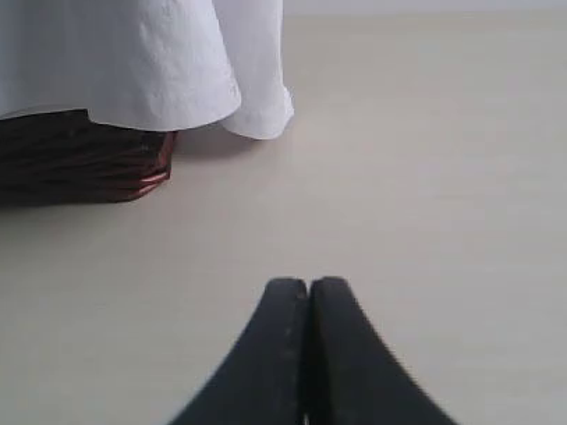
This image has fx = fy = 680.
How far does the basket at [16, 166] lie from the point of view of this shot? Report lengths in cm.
42.6 centimetres
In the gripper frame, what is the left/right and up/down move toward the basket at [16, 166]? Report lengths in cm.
17.4 centimetres to the left and 9.3 centimetres down
